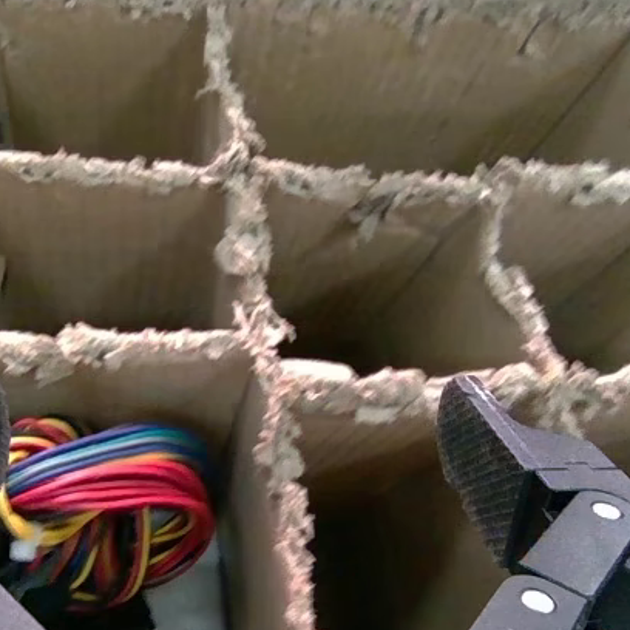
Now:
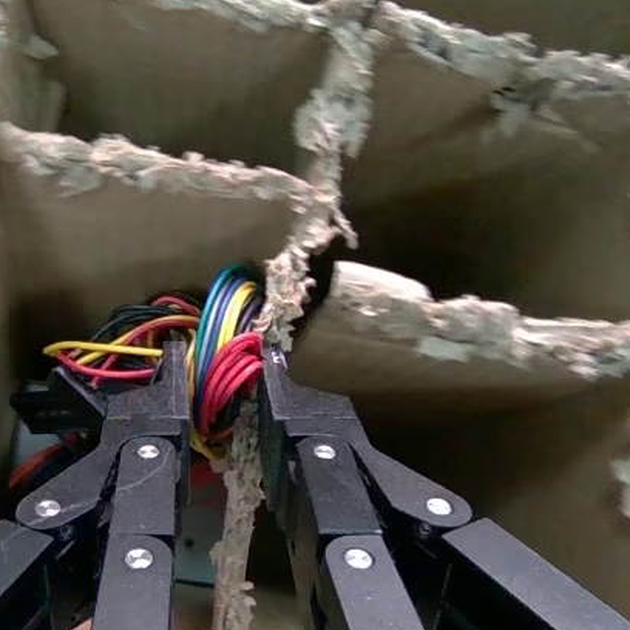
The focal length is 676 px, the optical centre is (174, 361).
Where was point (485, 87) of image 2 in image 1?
[342, 208]
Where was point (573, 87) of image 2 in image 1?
[405, 198]
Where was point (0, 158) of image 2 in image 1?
out of view
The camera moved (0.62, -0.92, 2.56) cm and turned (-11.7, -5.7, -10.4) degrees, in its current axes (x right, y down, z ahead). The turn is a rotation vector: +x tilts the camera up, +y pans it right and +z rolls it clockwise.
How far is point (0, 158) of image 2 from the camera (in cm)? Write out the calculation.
Same point in image 1: out of view, so can't triangulate
Estimated depth ≈ 15.0 cm
